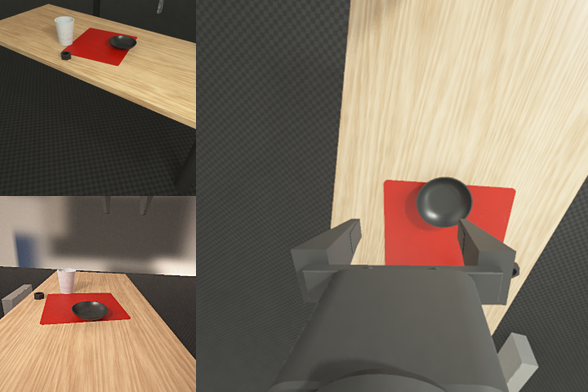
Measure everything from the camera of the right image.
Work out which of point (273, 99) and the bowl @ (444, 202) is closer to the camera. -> The bowl @ (444, 202)
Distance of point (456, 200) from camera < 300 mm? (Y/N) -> N
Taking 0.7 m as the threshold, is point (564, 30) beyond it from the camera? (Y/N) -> N
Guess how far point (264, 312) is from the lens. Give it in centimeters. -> 205.8 cm
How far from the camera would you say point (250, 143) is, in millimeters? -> 1410 mm
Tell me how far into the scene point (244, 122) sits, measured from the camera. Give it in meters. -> 1.364 m
